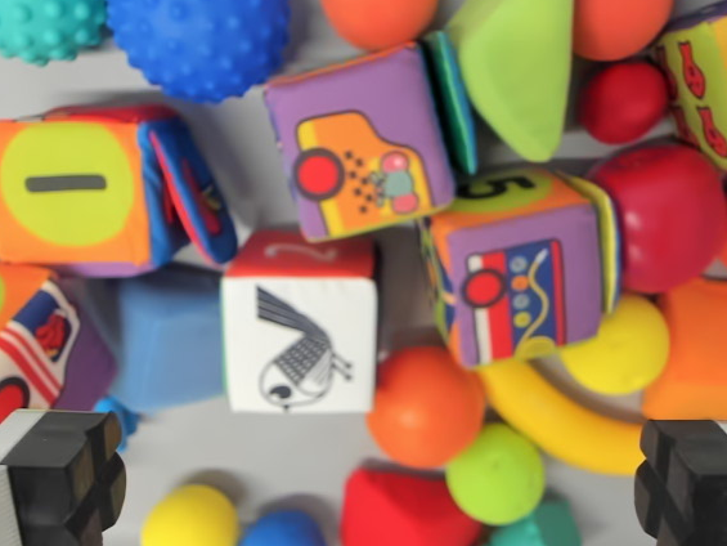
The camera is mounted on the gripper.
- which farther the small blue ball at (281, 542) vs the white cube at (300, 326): The small blue ball
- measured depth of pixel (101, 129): 31.2 cm
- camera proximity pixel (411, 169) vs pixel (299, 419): Pixel (411, 169)
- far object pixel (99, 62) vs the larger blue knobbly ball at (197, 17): Pixel (99, 62)
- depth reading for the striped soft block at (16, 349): 29.8 cm
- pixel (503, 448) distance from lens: 39.5 cm
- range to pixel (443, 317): 33.9 cm
